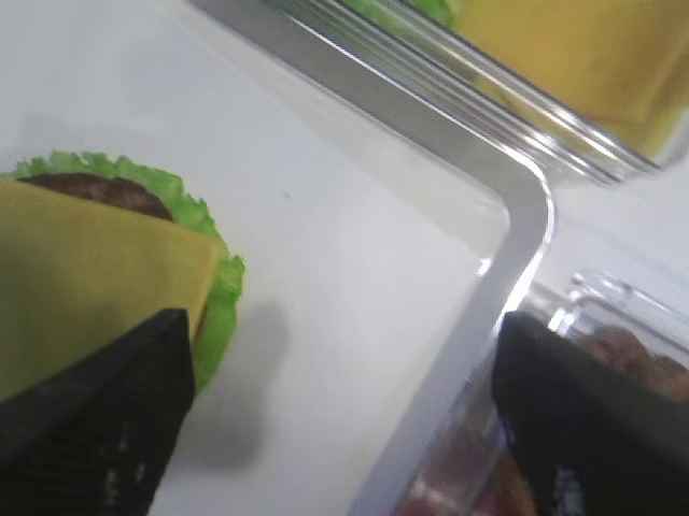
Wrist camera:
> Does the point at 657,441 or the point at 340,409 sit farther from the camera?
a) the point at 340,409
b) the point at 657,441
a) the point at 340,409
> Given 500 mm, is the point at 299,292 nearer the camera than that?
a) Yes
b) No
a) Yes
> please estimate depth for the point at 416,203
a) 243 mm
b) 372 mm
a) 243 mm
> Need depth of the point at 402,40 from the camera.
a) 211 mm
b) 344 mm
a) 211 mm
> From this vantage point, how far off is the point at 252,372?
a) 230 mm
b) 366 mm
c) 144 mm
a) 230 mm
